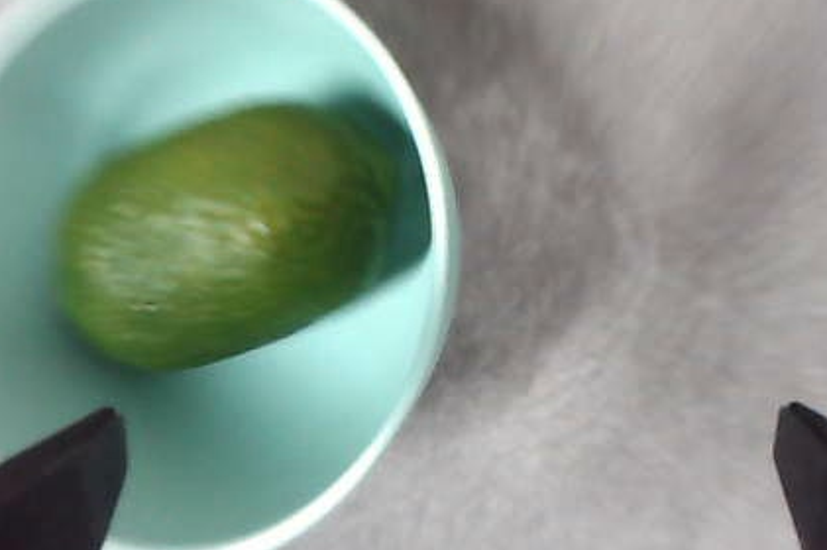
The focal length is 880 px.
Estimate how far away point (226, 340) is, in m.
0.187
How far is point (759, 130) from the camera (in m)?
0.194
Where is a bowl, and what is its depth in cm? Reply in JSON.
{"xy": [140, 48], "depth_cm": 20.8}
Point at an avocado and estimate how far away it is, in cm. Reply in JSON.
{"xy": [230, 234], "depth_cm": 17.6}
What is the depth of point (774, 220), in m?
0.192
